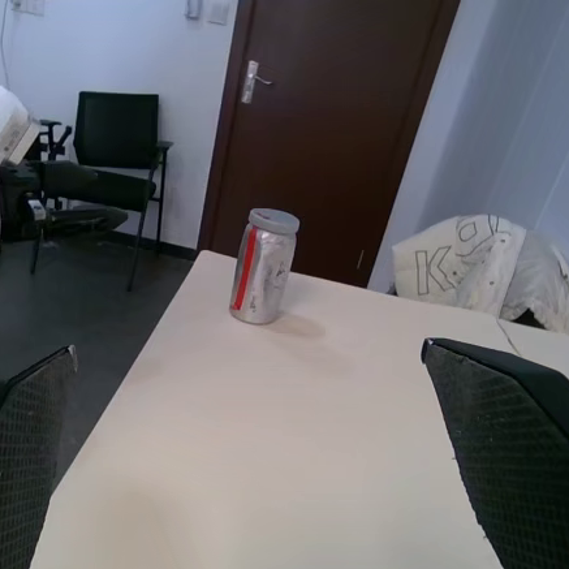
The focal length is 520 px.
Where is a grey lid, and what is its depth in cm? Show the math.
Pixel: (277, 222)
Edges: (251, 215), (299, 227)
Apparent size = √((299 − 251)² + (227 − 215)²) = 49 px
Physical size ≈ 4.8 cm
Depth = focal length × physical size / apparent size = 520 × 4.8 / 49 = 50.9 cm
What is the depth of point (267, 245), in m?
0.50
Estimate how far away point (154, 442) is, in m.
0.35
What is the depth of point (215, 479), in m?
0.33
